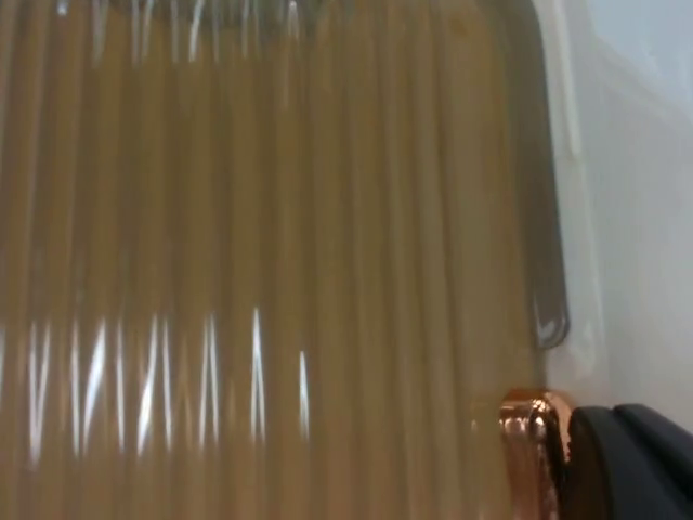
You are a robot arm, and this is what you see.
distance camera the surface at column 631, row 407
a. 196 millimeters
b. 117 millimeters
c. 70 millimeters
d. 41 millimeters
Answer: b. 117 millimeters
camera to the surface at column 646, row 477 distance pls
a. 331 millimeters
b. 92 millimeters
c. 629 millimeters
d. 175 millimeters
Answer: b. 92 millimeters
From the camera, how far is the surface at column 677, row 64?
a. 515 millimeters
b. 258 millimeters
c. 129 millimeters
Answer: b. 258 millimeters
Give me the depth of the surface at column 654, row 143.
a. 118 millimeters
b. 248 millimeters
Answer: b. 248 millimeters
